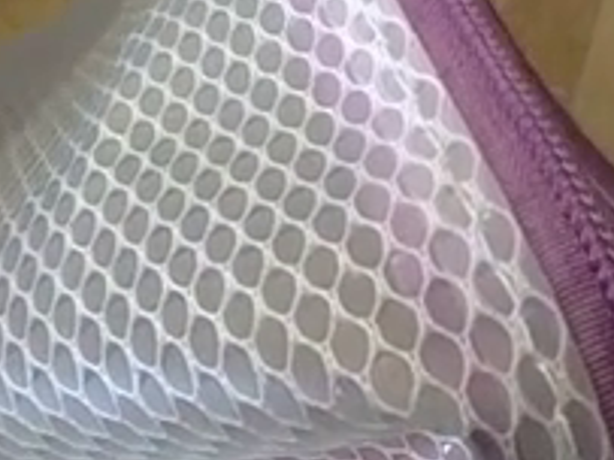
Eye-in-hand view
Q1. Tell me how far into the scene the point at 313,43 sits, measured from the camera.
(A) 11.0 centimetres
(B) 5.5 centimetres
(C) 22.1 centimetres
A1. A

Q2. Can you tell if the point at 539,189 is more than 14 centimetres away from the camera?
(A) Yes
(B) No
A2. B

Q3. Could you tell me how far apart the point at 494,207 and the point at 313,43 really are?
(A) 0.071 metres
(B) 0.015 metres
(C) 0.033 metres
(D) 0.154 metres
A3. C

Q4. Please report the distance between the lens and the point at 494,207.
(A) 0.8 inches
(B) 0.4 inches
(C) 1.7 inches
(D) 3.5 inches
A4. D

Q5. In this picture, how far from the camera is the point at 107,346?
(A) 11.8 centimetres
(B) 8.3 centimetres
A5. A

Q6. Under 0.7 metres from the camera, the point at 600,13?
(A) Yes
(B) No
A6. A

